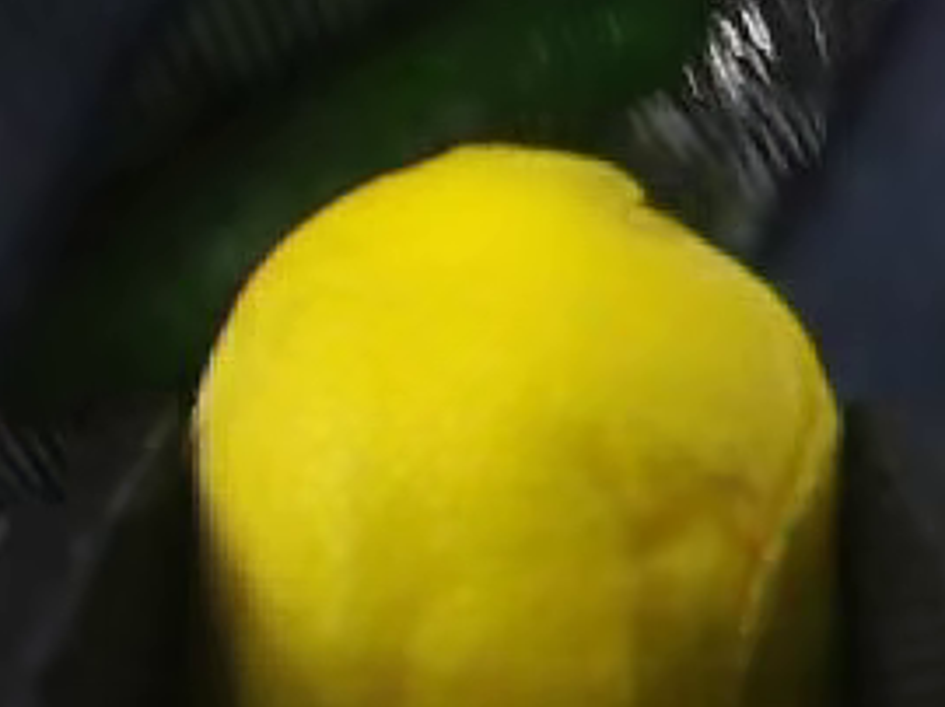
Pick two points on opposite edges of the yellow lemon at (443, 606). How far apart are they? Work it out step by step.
Physical span ~ 3.8 cm
Edge pixels: (206, 601), (829, 616)
Span in pixels = sqrt((829 - 206)**2 + (616 - 601)**2) = 623 px
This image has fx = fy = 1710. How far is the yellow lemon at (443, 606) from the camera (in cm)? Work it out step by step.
Distance from the camera = focal length * physical span / span in pixels = 1710 * 3.8 / 623 = 10.4 cm
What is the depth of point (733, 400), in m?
0.103
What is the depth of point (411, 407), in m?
0.098
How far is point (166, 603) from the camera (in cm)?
10.3
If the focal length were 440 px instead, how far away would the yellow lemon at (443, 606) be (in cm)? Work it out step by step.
Distance from the camera = focal length * physical span / span in pixels = 440 * 3.8 / 623 = 2.7 cm
